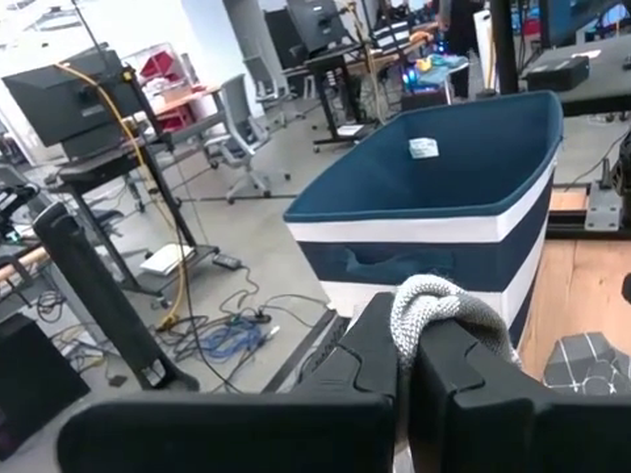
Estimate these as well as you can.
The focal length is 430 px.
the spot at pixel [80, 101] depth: 2.61 m
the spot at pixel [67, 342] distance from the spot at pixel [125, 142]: 1.32 m
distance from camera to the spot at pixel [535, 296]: 0.62 m
